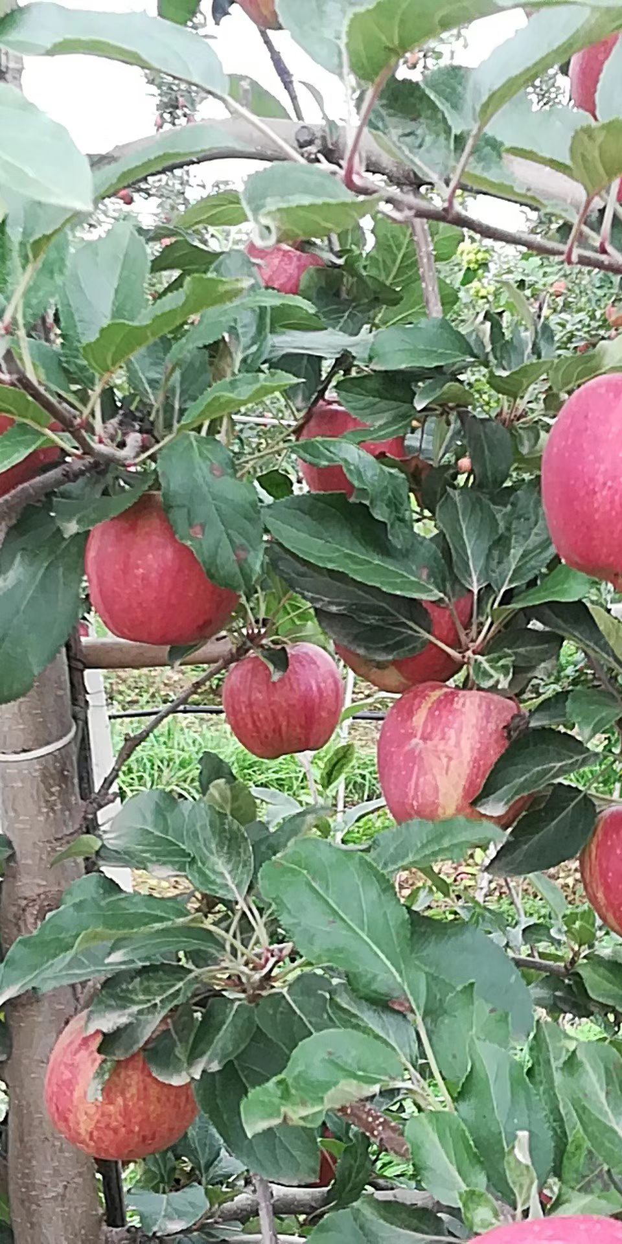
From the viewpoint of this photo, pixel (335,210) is 62 cm away.
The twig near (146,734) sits 92 cm from the camera.
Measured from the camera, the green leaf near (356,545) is 78 cm away.
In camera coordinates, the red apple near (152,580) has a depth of 76 cm.
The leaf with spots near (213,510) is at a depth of 71 cm.
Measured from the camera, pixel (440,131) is 71 cm away.
